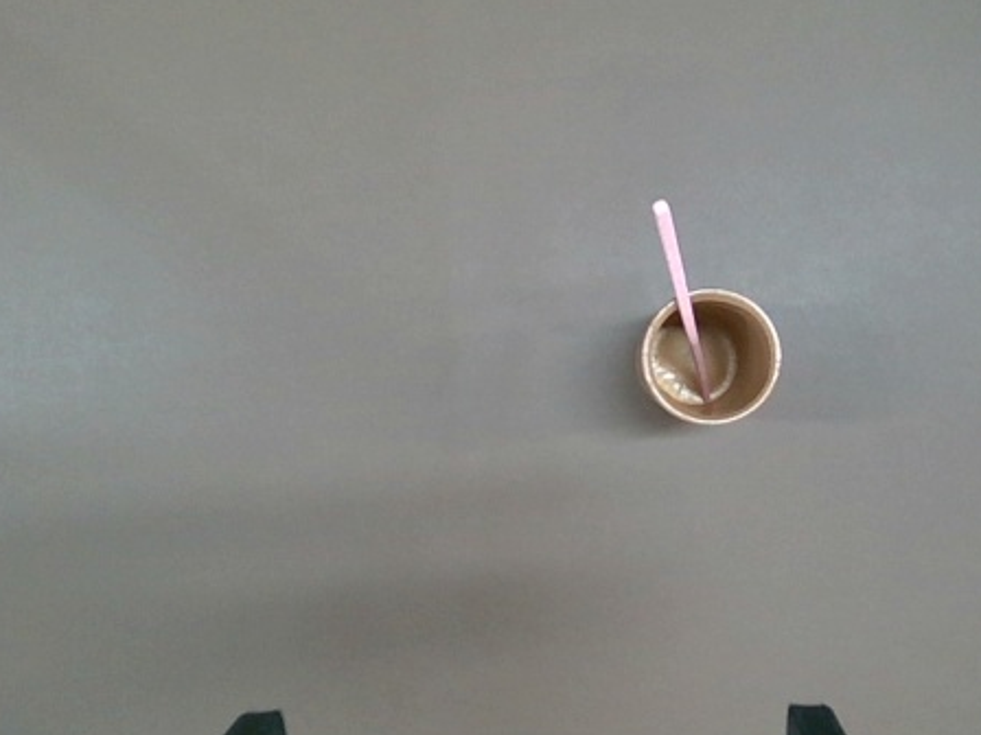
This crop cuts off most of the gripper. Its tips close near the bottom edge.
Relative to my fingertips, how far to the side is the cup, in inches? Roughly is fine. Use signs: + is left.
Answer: -4
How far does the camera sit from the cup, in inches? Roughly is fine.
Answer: 23
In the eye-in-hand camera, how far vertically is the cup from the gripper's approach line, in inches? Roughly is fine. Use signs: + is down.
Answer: -3
